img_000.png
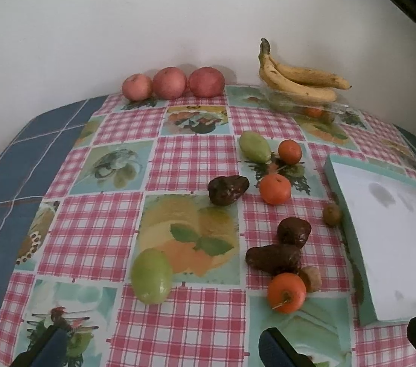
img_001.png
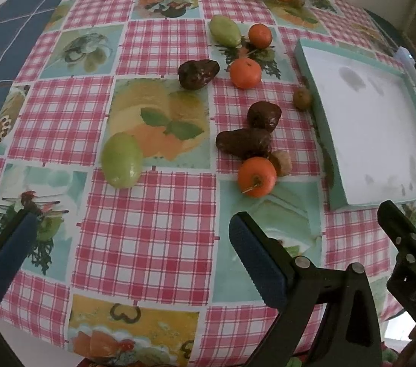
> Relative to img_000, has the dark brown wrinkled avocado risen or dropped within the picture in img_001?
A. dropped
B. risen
B. risen
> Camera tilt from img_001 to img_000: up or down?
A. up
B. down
A. up
